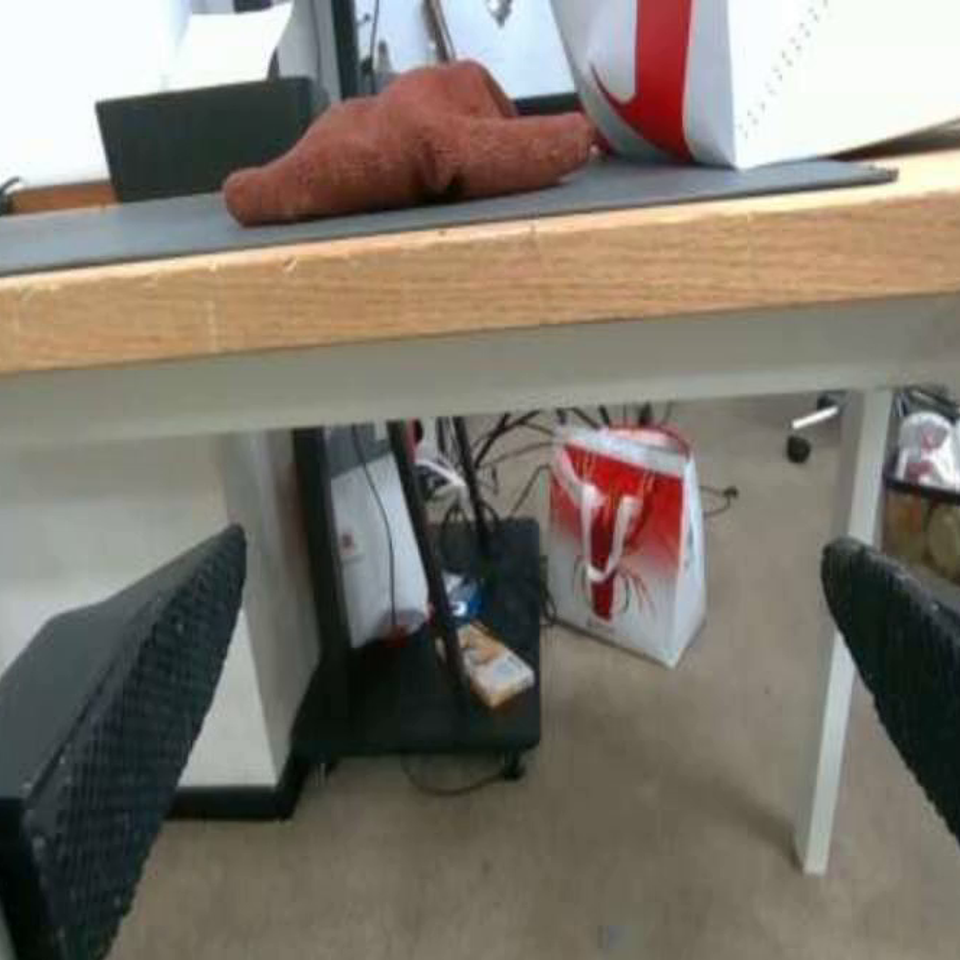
**Edge to edge, how wide is the takeout bag near (626, 540)?
Options: 327 millimetres | 204 millimetres | 127 millimetres**
327 millimetres

**Okay, the takeout bag near (626, 540) versus the cloth: which one's closer to the camera?
Options: the takeout bag | the cloth**
the cloth

**Estimate the true distance between the takeout bag near (626, 540) and the cloth near (443, 135).
Options: 1224 millimetres | 1957 millimetres**
1224 millimetres

